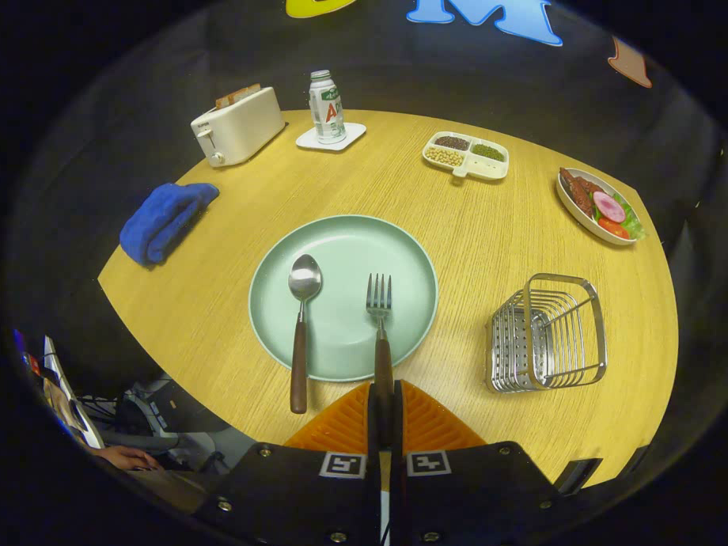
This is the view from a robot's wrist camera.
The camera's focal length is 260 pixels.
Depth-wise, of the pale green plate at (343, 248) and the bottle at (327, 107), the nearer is the pale green plate.
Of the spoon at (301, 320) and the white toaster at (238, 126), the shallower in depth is the spoon.
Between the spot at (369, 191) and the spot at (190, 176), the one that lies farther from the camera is the spot at (190, 176).
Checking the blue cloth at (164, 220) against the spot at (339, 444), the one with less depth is the spot at (339, 444).
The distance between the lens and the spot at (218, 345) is 0.27 m.
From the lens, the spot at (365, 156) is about 0.45 m away.
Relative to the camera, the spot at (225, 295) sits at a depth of 0.31 m.
